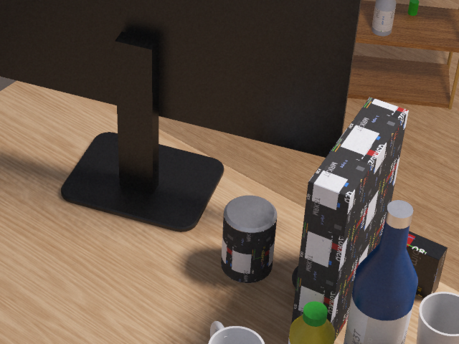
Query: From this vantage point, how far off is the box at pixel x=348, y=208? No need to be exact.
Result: 1.3 meters.
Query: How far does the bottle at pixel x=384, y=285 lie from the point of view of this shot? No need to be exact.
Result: 1.3 meters.
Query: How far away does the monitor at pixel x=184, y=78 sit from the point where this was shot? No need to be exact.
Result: 1.6 meters.
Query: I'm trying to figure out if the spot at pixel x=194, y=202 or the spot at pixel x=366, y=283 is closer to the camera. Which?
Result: The spot at pixel x=366, y=283.
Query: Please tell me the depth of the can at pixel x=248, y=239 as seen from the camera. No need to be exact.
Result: 1.5 meters.
